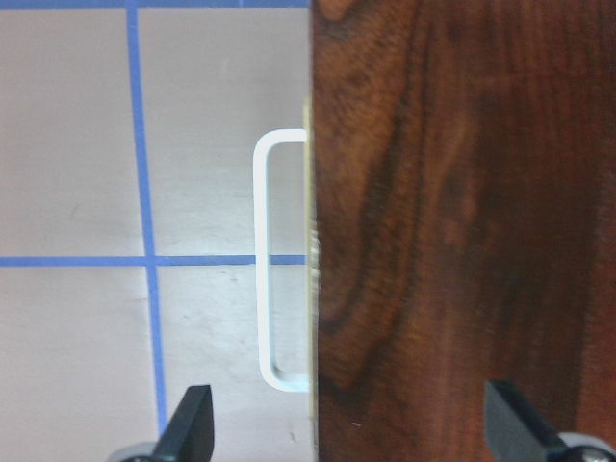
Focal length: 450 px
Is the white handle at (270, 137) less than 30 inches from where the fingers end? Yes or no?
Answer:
Yes.
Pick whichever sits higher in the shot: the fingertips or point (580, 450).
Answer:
The fingertips.
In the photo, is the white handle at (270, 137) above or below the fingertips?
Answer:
Above.
